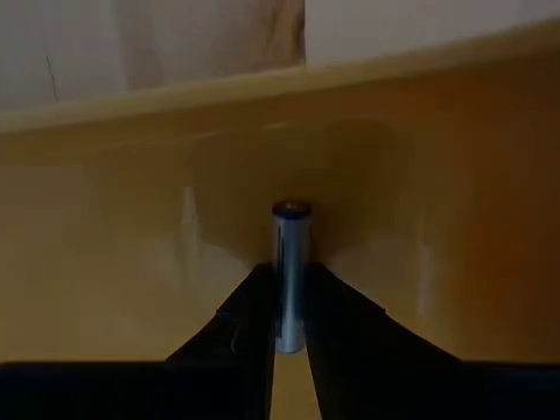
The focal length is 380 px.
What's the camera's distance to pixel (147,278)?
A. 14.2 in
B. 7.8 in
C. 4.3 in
C
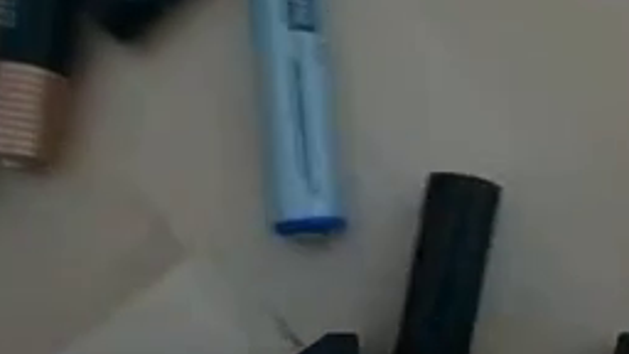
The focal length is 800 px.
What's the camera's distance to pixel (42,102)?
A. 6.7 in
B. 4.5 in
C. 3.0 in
B
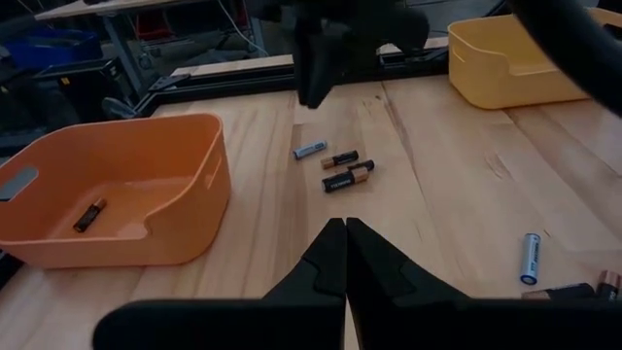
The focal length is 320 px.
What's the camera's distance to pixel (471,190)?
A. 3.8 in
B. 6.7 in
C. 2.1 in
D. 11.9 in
D
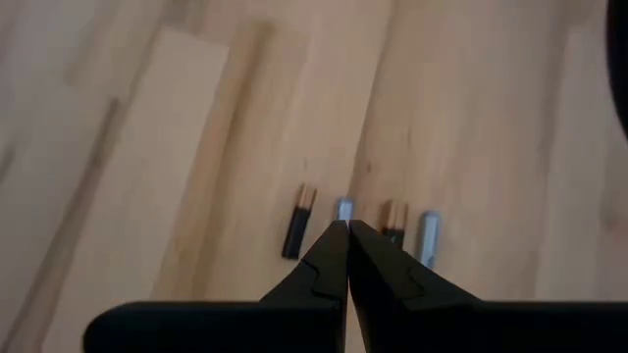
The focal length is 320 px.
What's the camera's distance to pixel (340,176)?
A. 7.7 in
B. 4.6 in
A
